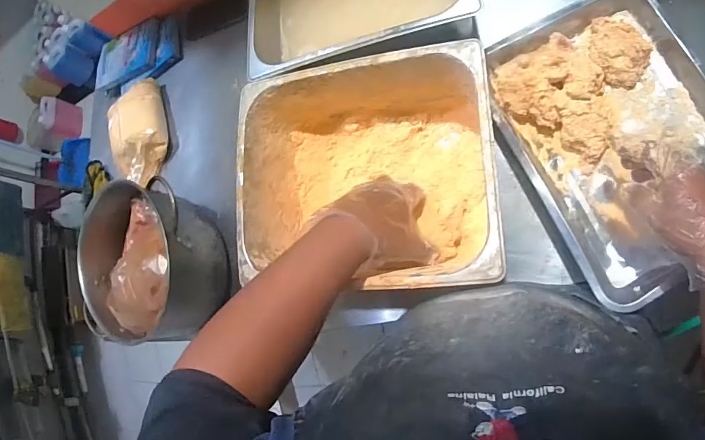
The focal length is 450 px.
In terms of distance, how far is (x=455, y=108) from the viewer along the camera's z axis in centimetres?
58.6

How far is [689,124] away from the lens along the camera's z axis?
45.8cm

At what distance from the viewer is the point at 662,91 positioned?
47.5cm

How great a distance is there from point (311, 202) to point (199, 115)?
0.335m

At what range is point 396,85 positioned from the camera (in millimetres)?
547

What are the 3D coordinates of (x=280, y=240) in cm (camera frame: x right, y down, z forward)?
(-9.8, 2.9, 60.4)

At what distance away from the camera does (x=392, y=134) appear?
2.007ft

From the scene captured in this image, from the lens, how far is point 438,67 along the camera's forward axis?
509mm

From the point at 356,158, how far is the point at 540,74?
28.2cm

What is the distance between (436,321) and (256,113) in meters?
0.356

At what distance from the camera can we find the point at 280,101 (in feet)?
1.890

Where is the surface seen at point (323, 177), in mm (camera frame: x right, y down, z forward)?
(-44, -62, 669)

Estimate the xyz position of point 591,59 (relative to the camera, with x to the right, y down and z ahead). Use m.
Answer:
(0.305, -0.206, 0.490)

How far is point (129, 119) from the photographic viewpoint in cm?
77.6

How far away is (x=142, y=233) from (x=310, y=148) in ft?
0.971

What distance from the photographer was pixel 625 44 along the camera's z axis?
46.8 centimetres
